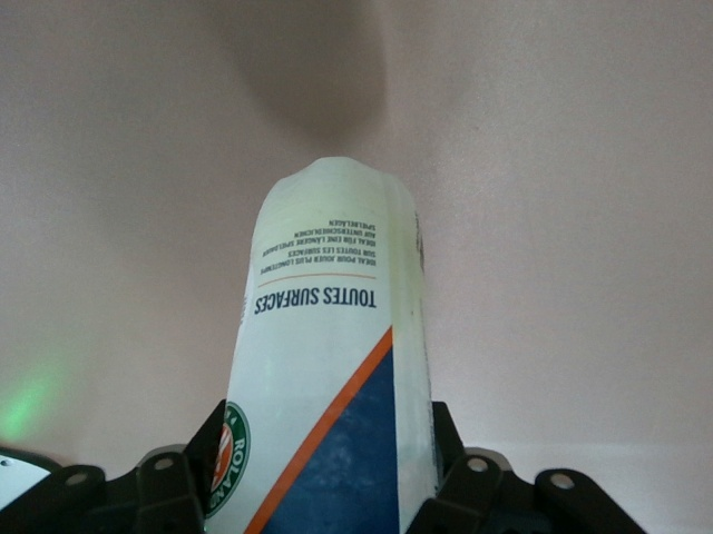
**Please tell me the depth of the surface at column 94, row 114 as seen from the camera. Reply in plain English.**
The camera depth at the surface at column 94, row 114 is 9.7 inches.

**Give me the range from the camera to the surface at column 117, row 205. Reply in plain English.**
The surface at column 117, row 205 is at a depth of 11.3 inches.

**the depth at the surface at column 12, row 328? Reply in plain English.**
From the viewpoint of this photo, the surface at column 12, row 328 is 15.0 inches away.

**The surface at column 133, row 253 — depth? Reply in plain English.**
Measured from the camera, the surface at column 133, row 253 is 12.4 inches away.

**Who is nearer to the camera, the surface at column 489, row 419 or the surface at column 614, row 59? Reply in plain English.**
Between the surface at column 489, row 419 and the surface at column 614, row 59, the lens is nearest to the surface at column 614, row 59.

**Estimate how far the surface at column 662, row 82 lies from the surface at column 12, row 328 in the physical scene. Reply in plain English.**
A string stretched from the surface at column 12, row 328 to the surface at column 662, row 82 would measure 20.2 inches.

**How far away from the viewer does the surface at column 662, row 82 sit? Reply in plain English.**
The picture puts the surface at column 662, row 82 at a depth of 8.6 inches.

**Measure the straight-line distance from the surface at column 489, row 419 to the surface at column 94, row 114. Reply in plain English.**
The direct distance between the surface at column 489, row 419 and the surface at column 94, row 114 works out to 16.5 inches.

